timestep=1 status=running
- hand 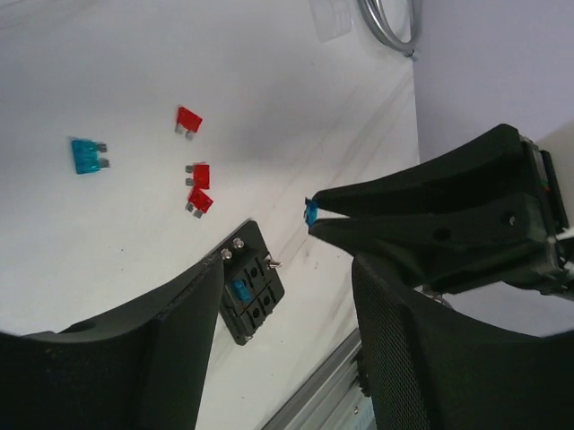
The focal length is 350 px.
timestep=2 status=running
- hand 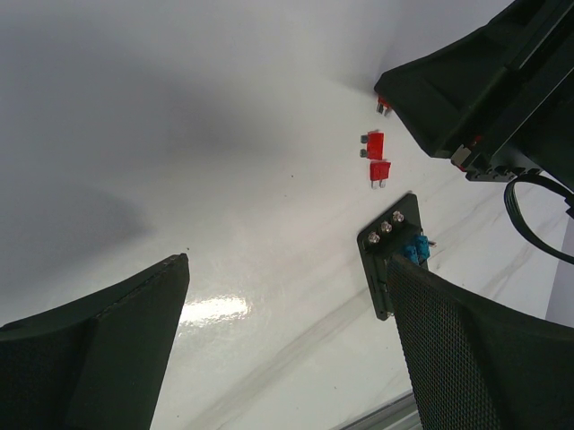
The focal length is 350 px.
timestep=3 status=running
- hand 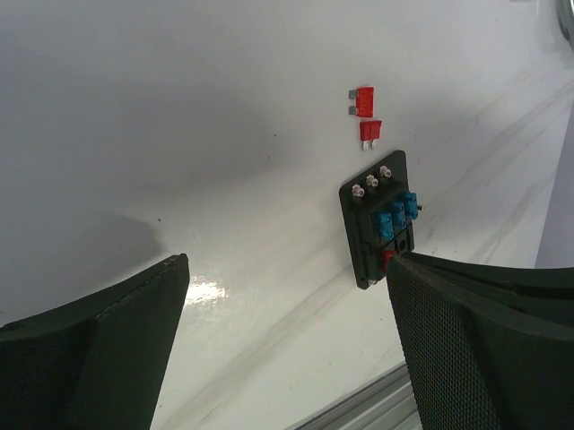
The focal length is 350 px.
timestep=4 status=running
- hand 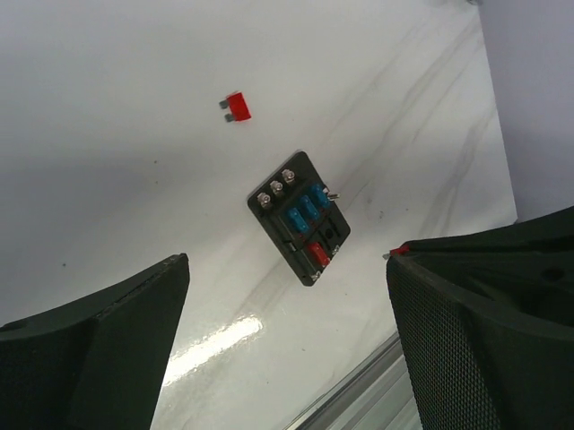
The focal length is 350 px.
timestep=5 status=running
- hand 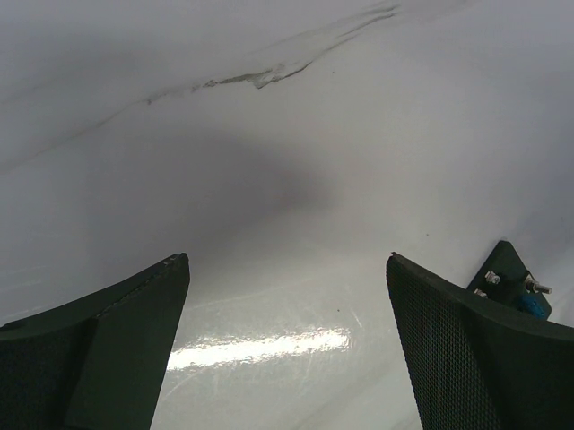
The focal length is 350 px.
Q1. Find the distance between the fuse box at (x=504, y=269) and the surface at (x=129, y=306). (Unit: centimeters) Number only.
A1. 24

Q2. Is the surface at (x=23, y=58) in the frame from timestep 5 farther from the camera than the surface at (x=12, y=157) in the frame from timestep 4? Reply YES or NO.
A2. NO

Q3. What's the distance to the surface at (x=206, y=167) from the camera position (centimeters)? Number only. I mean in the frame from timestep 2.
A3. 18

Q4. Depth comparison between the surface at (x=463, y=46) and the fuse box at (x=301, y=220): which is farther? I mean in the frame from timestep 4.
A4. surface at (x=463, y=46)

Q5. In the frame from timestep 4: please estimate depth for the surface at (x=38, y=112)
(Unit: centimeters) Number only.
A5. 17

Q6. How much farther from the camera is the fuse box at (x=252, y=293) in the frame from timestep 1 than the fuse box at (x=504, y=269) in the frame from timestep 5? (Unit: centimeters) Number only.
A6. 4

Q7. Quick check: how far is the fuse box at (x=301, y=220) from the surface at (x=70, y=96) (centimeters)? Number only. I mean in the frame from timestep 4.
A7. 15

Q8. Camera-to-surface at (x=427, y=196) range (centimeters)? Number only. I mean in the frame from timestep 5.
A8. 21

